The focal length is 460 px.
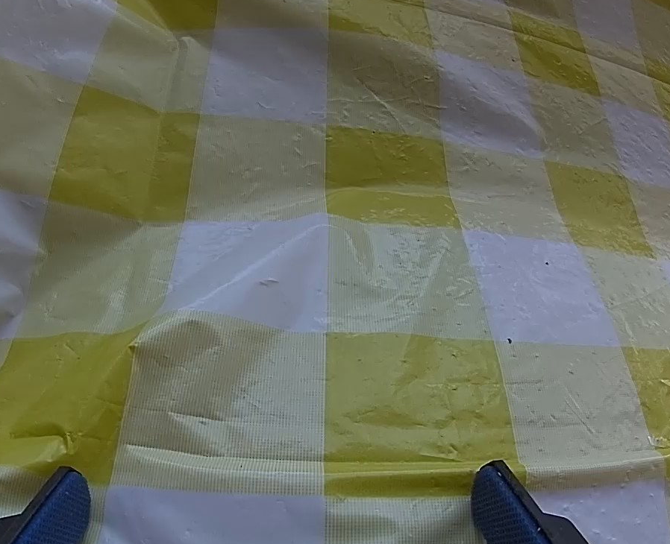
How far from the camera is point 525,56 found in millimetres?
238

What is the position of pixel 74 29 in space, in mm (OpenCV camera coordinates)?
(-112, -117, 164)

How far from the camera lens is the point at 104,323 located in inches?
5.26

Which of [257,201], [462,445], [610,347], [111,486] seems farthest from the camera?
[257,201]

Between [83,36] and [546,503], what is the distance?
251 mm

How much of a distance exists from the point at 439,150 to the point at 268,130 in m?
0.08

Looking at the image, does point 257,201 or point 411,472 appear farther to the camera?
point 257,201

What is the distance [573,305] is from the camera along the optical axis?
164 mm

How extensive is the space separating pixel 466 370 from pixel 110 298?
0.12 m

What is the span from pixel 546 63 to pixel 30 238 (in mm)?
283

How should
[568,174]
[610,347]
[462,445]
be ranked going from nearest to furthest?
1. [462,445]
2. [610,347]
3. [568,174]

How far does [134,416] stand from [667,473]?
0.564 ft

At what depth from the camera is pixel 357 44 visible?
0.22 meters

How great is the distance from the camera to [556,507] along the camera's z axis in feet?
0.35

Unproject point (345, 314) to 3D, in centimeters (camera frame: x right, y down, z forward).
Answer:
(0.3, 1.4, 14.9)

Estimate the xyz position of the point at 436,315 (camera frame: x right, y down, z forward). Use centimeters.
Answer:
(3.5, 1.4, 15.3)

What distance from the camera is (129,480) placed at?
3.87 inches

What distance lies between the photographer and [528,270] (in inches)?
6.87

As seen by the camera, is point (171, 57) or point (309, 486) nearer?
point (309, 486)

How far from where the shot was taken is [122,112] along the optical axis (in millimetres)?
176

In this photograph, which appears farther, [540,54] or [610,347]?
[540,54]

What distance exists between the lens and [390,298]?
0.512 feet
